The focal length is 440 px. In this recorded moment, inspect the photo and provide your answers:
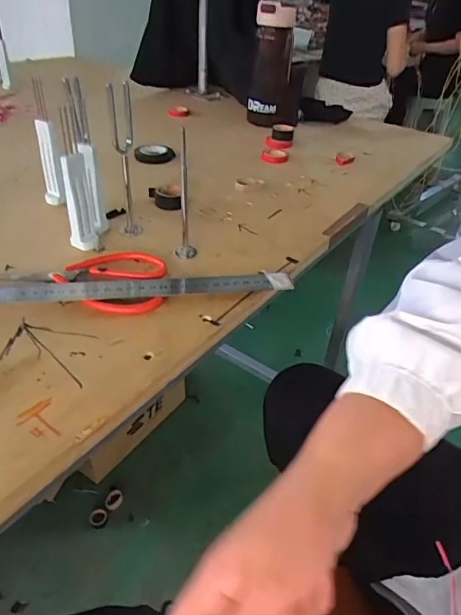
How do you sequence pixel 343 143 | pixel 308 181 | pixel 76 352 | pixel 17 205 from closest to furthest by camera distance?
1. pixel 76 352
2. pixel 17 205
3. pixel 308 181
4. pixel 343 143

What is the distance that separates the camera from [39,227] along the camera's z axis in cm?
51.5

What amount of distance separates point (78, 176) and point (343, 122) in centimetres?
64.1

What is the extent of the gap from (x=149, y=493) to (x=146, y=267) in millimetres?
741

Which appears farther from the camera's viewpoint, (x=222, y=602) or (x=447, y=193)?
(x=447, y=193)

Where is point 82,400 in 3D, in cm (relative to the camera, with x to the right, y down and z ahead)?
(-10.6, 6.6, 31.6)

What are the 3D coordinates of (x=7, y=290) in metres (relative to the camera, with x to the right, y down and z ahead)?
(-0.194, -0.015, 0.385)

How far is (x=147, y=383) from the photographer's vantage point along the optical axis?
1.095ft

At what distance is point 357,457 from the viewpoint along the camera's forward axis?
0.244 meters

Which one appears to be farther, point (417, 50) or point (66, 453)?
point (417, 50)

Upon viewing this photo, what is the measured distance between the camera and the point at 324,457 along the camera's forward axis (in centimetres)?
24.4

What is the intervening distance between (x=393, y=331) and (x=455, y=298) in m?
0.047

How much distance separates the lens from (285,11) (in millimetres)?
753

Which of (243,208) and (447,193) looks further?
(447,193)

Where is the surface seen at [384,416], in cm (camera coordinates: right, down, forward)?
(9.0, 6.4, 25.9)

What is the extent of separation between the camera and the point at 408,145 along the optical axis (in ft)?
2.757

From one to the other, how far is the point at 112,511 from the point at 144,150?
77.5 centimetres

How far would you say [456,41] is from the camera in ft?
7.710

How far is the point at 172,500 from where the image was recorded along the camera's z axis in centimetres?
101.6

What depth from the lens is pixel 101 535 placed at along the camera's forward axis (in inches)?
37.28

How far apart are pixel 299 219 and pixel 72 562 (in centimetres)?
82.7

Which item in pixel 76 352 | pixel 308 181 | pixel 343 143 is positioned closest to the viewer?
pixel 76 352

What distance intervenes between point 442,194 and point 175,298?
231.9cm
